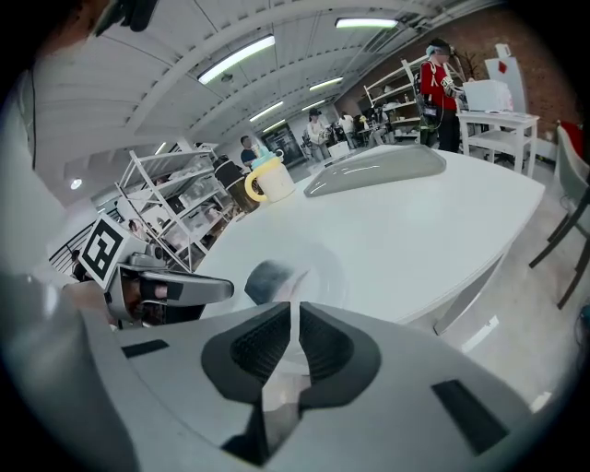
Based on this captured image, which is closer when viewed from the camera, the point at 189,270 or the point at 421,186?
the point at 421,186

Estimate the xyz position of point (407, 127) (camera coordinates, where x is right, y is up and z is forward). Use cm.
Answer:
(303.5, 289.9, 257.3)

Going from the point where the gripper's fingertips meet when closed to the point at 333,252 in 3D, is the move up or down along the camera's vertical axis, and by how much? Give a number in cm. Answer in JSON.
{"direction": "up", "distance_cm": 3.1}

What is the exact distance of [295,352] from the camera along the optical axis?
4.50 inches

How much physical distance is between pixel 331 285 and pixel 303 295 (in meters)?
0.03

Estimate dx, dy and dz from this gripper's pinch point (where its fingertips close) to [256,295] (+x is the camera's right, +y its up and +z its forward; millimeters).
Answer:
(-37, -17, 46)

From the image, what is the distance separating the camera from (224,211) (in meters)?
2.31

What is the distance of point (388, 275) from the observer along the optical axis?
121 mm

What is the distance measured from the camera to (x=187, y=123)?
2273 millimetres

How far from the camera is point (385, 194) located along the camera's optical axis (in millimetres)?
219

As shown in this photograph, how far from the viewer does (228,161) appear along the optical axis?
1.535 ft

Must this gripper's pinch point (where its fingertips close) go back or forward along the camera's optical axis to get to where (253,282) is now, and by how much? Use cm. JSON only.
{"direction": "forward", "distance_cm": 5.7}

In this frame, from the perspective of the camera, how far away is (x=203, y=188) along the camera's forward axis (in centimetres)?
202.3

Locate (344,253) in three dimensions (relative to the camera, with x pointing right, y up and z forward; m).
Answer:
(0.063, -0.023, 0.172)

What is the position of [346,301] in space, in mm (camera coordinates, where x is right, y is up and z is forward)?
(49, -64, 123)

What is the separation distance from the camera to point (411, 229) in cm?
14.2

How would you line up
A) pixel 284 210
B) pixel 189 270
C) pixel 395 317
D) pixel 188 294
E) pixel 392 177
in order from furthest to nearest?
pixel 189 270
pixel 284 210
pixel 392 177
pixel 188 294
pixel 395 317

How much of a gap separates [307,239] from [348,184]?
17.6cm

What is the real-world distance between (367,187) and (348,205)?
0.229 feet

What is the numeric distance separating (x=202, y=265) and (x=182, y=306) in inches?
11.88

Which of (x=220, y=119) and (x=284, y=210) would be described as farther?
(x=220, y=119)

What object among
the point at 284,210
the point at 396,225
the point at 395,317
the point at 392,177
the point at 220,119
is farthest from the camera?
the point at 220,119

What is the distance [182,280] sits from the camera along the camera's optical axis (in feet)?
0.41

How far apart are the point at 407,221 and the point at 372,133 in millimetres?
3977

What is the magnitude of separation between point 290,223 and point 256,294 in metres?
0.18

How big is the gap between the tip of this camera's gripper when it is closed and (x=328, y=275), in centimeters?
6.8

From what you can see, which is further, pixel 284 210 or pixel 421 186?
pixel 284 210
